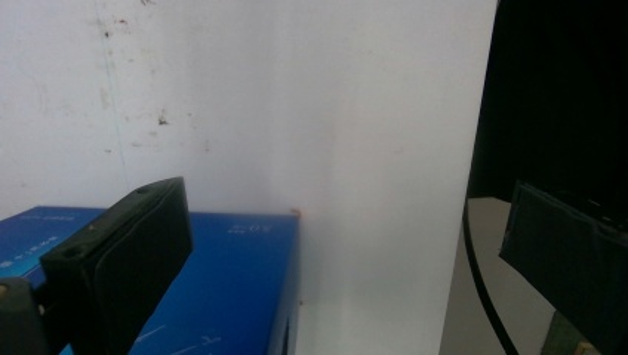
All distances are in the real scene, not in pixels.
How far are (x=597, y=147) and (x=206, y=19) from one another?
412 mm

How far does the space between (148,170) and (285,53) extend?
0.154 m

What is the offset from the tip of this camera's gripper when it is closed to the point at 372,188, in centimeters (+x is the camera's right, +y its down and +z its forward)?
(4.0, 0.2, 16.1)

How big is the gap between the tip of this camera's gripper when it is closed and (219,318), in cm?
10.2

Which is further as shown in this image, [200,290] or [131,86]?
[131,86]

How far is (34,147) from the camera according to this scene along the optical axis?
0.277 meters

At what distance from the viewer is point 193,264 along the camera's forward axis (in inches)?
8.35

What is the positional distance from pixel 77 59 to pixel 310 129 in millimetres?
193

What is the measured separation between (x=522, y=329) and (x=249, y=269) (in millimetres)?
1303

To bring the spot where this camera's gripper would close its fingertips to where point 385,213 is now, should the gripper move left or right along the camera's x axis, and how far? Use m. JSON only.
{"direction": "right", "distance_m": 0.053}

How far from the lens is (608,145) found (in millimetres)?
344

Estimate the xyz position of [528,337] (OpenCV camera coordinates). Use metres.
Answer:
(0.767, 0.575, 1.144)

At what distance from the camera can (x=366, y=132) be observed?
0.261m

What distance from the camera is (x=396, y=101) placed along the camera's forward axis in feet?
0.829

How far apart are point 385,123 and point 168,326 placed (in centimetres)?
20.2

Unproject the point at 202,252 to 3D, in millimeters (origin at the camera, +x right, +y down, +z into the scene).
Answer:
(-79, 52, 225)

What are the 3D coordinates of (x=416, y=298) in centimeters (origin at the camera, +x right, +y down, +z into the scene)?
(9.8, 11.5, 30.5)

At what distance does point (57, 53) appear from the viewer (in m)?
0.253

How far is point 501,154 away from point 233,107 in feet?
0.982

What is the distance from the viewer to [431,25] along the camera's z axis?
23.6cm

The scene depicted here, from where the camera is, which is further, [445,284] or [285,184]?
[445,284]

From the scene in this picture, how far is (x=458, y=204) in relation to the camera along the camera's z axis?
27.5 cm

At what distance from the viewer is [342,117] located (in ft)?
0.847

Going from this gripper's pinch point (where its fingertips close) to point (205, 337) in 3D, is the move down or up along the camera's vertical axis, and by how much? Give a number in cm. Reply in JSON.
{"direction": "down", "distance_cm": 6.9}

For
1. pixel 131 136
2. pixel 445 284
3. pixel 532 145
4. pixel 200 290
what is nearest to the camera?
pixel 200 290

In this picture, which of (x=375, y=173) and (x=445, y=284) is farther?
(x=445, y=284)

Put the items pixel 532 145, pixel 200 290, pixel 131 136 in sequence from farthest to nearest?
pixel 532 145 > pixel 131 136 > pixel 200 290
